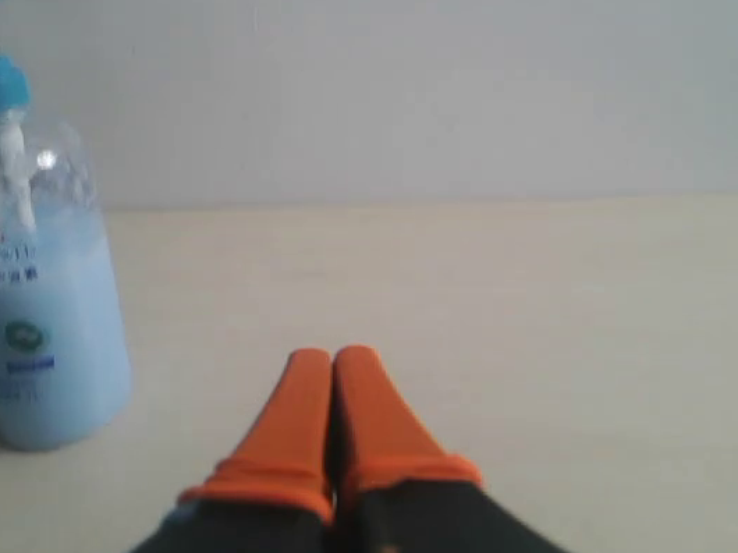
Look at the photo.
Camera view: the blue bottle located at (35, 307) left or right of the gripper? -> Left
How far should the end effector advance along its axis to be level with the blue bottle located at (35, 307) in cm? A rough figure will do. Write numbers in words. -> Twenty-three centimetres
